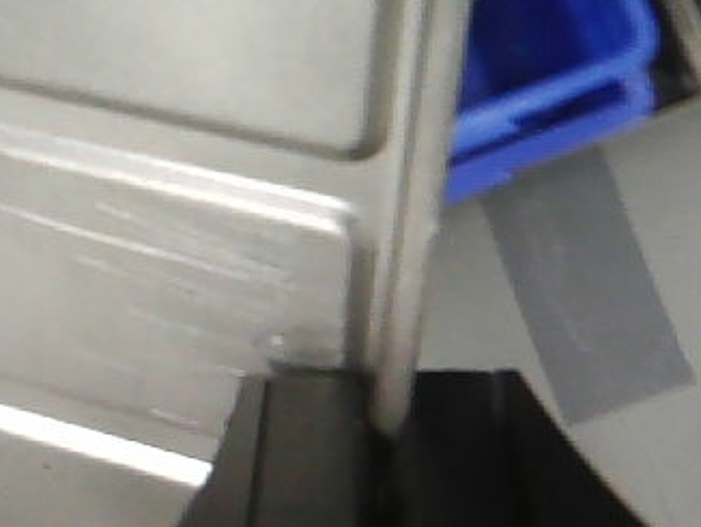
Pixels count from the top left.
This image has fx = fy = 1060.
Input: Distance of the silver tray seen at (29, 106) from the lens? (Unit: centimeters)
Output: 12 centimeters
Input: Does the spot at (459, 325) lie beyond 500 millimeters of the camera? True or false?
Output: true
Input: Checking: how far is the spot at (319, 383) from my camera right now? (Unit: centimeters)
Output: 11 centimeters
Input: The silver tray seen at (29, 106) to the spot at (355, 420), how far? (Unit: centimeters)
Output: 5 centimeters
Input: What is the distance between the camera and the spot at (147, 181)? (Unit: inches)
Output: 5 inches
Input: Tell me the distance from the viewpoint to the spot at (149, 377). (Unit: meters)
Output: 0.13 meters
